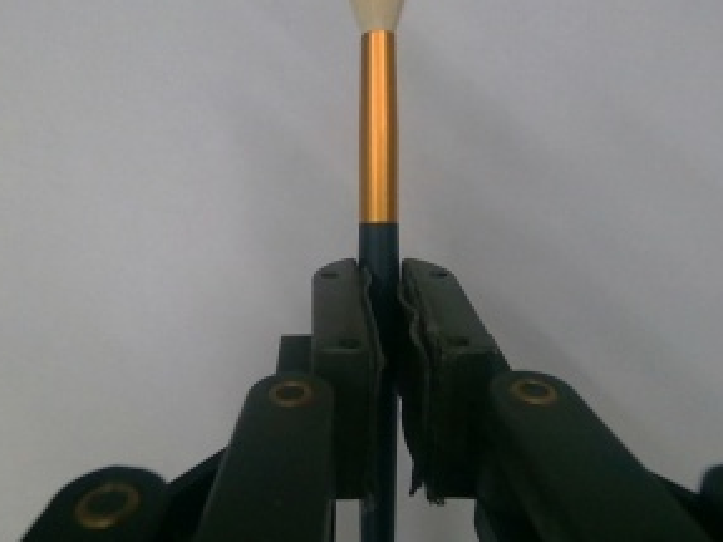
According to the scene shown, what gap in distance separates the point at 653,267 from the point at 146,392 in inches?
5.33

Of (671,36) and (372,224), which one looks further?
(671,36)

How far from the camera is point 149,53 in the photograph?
0.533 ft

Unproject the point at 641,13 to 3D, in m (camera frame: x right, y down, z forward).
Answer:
(0.081, -0.074, 0.161)

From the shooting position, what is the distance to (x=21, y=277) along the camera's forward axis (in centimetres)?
14.7

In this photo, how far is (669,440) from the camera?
0.14 meters

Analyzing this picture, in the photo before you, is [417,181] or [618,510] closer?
[618,510]

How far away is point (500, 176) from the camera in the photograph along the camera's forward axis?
0.495ft

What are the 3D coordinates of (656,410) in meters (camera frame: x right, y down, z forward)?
(0.072, 0.034, 0.136)

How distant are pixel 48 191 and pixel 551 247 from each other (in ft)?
0.46

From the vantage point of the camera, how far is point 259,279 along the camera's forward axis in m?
0.15

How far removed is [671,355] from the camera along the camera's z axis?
0.14 m

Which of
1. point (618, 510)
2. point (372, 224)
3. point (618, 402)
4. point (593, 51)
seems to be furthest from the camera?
point (593, 51)

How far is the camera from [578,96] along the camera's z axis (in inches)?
6.13

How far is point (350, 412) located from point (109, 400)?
9.5cm

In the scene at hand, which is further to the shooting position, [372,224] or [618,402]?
[618,402]

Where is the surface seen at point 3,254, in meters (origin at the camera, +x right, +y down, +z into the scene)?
(-0.101, -0.005, 0.149)

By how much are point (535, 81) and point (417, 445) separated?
118mm

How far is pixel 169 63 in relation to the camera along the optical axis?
0.16 metres

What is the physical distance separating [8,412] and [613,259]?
0.537 feet

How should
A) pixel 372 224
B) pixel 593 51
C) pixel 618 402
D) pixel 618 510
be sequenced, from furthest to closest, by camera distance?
pixel 593 51 > pixel 618 402 > pixel 372 224 > pixel 618 510

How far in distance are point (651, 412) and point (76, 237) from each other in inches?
6.21

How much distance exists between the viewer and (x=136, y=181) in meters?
0.15
